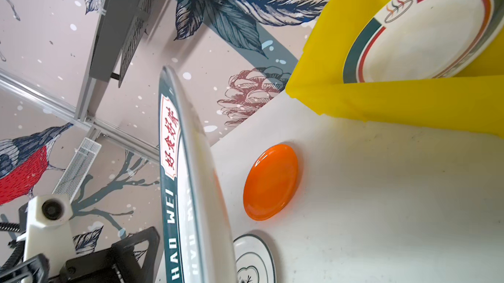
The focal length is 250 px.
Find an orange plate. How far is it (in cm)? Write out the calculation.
Location: (269, 188)
Edges: (259, 220), (284, 144)
Apparent size = √((284 − 259)² + (220 − 144)²) = 80 px
True size ≈ 14.8 cm
Distance from the camera = focal length × true size / apparent size = 250 × 14.8 / 80 = 46.2 cm
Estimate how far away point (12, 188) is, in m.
0.709
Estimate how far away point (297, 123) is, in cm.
51.8
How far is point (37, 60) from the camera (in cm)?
71.4
